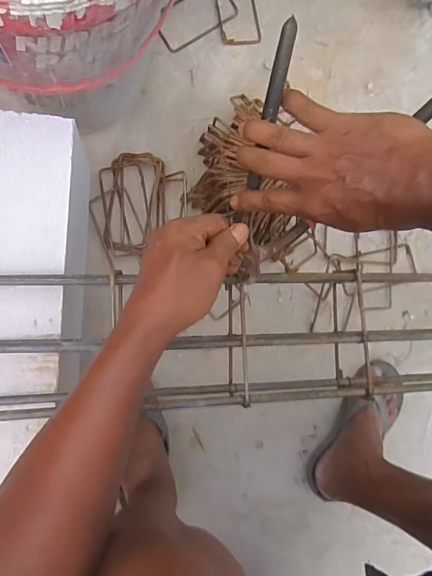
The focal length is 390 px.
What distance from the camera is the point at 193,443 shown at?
69.9cm

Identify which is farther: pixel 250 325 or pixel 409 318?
pixel 409 318

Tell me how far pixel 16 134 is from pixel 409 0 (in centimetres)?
83.2

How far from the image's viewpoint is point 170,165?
0.680 metres

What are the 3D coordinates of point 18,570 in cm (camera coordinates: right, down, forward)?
(-11.5, 16.4, 22.7)

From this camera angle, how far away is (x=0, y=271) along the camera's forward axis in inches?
16.97

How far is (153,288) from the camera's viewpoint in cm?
28.9

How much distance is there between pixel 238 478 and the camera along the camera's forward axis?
0.717 meters

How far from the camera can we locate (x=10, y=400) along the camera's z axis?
43.1 cm

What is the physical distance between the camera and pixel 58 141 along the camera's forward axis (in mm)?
442

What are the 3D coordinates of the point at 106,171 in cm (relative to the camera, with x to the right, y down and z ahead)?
(-18.6, -19.8, 65.3)

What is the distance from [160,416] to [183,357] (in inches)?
4.09

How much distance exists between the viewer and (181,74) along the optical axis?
68.9 centimetres

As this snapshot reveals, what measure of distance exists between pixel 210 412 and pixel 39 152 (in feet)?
1.638

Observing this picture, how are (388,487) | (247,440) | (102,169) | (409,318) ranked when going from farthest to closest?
(409,318), (247,440), (102,169), (388,487)

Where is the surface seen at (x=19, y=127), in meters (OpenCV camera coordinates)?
(-0.223, -0.181, 0.432)

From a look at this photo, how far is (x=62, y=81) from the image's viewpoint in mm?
439

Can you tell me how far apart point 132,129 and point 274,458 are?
640mm

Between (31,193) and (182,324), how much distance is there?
26.8cm

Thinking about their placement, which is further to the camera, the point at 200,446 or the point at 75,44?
the point at 200,446

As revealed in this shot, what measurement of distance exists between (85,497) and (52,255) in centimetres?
27.5

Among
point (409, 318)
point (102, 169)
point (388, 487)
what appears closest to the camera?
point (388, 487)

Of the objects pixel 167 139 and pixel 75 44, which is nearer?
pixel 75 44
